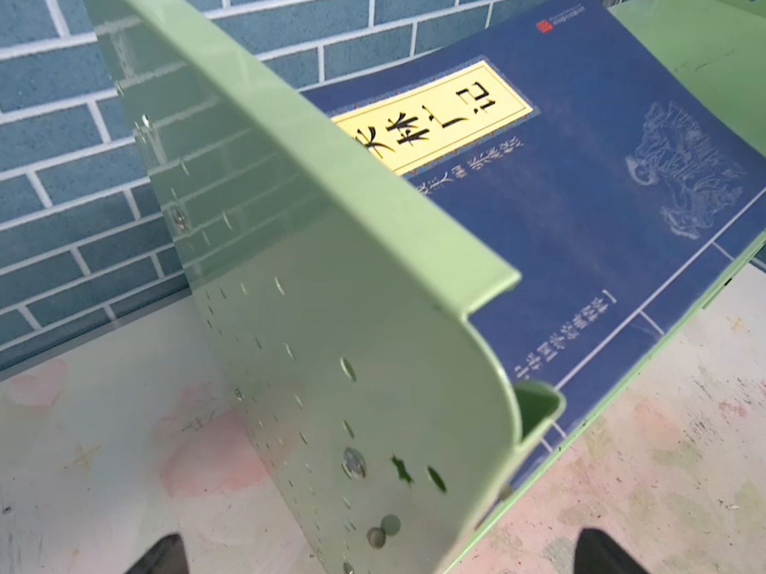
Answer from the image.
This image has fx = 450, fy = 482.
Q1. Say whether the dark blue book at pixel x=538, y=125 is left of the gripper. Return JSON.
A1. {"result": false}

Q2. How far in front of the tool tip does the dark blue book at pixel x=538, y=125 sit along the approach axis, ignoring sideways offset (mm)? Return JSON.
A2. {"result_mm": 111}

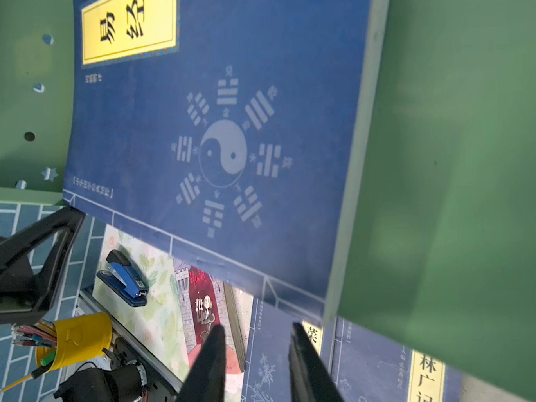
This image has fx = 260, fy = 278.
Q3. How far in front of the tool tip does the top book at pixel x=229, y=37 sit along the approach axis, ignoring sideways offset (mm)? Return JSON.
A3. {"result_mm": 50}

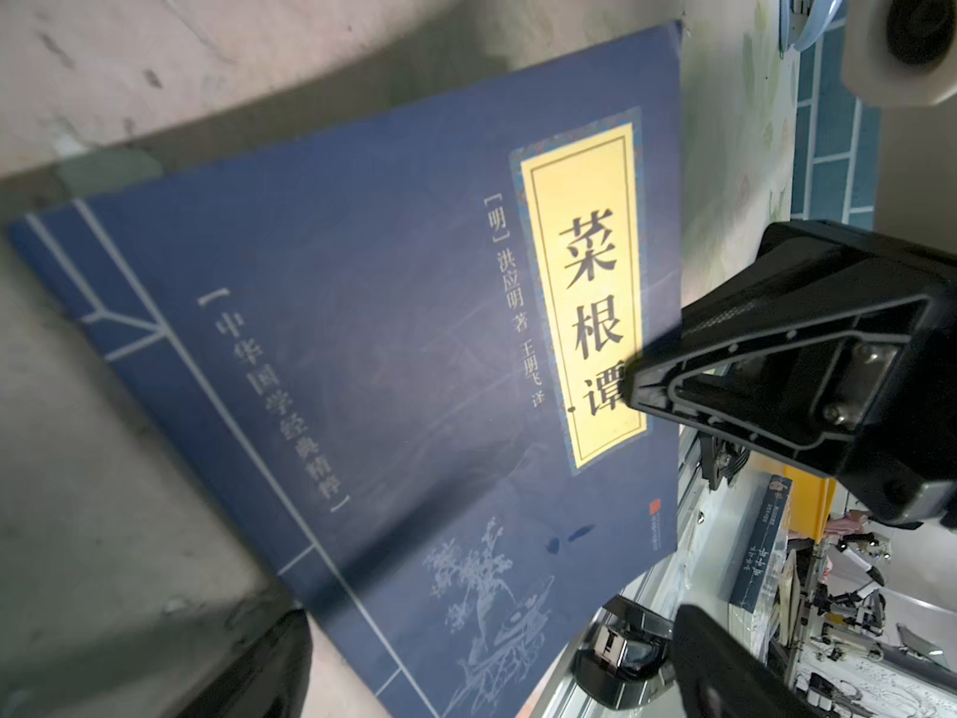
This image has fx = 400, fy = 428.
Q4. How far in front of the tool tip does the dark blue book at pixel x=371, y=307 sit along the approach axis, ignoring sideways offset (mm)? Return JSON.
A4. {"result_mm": 20}

